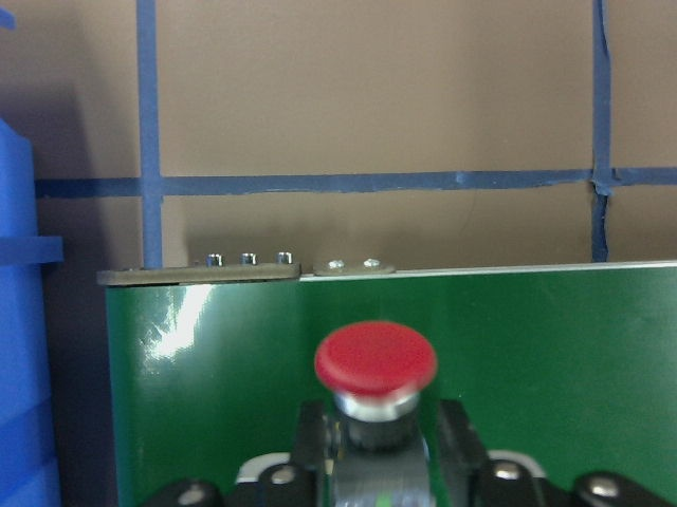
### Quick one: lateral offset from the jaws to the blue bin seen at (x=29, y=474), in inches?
left: 6.3

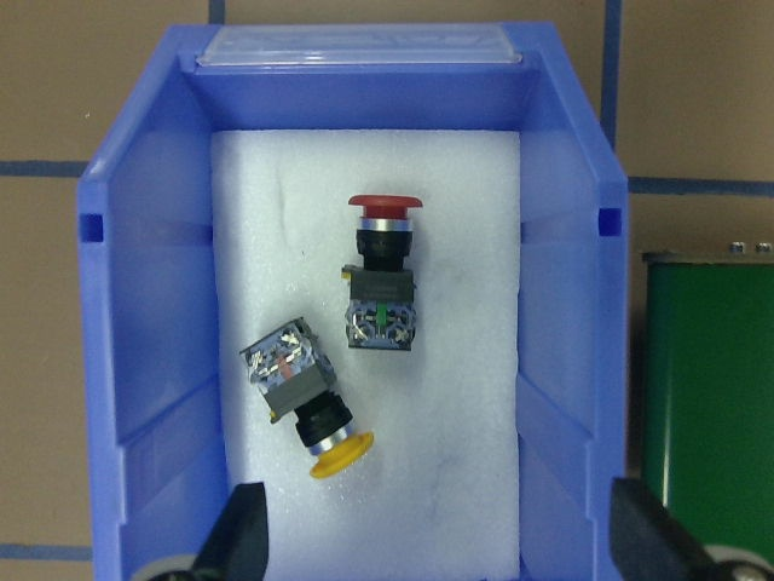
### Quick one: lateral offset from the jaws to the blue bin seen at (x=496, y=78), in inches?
right: 1.5

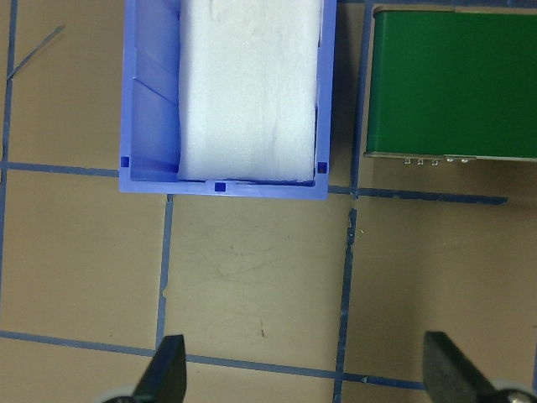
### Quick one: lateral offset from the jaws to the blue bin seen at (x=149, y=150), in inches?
left: 5.6

